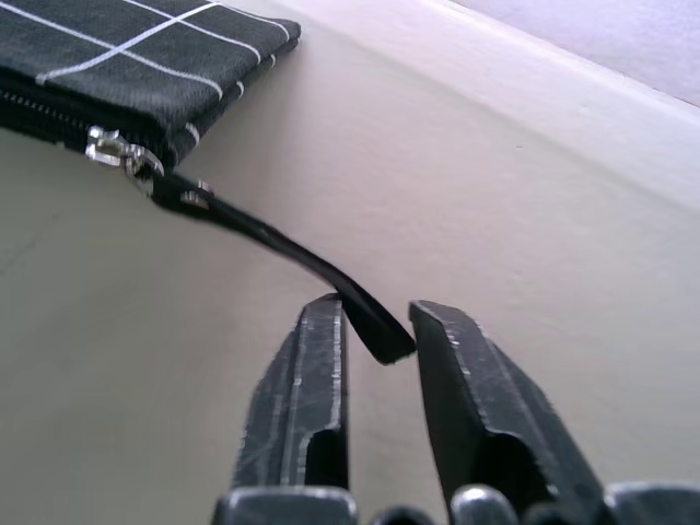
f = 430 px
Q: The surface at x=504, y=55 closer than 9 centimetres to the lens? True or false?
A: false
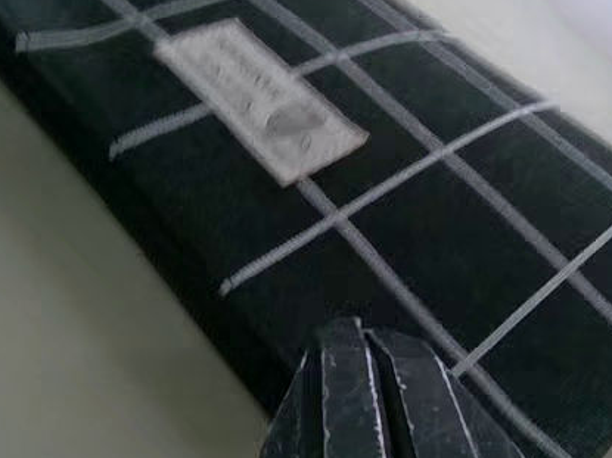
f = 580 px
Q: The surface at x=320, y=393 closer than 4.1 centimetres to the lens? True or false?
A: false
